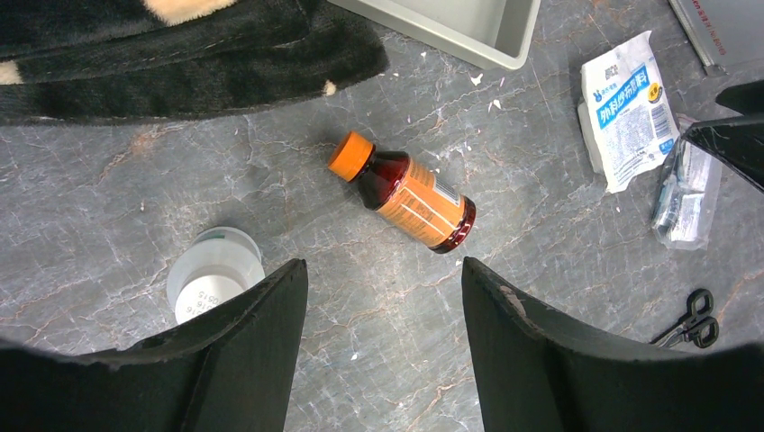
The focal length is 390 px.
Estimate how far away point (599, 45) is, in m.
0.33
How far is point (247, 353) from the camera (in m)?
0.08
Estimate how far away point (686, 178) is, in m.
0.36
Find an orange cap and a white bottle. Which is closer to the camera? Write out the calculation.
Orange cap: at (351, 157), depth ≈ 23.6 cm
White bottle: at (214, 282), depth ≈ 15.9 cm
Compare the depths: 15.9 < 23.6
Answer: white bottle
